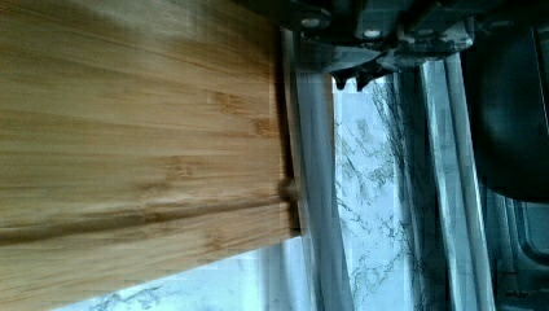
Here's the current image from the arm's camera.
Q: How far apart are the point at (38, 182) and the point at (131, 192) in real space, point to point?
A: 22 millimeters
Q: Say how far the point at (166, 171) is from the point at (345, 207).
A: 146 millimeters
Q: is the point at (342, 261) more distant from the lens than the point at (131, 192)
A: yes
Q: The point at (145, 36) or the point at (38, 182): which one is farther away from the camera?
A: the point at (145, 36)
Q: Which object, the point at (345, 207) or the point at (51, 58), has more distance to the camera?
A: the point at (345, 207)
Q: What's the z-distance of the point at (166, 171) from the camera?
A: 113 millimeters
Q: Length of the straight line joining the point at (145, 36) and the point at (51, 58)?
A: 28 millimeters
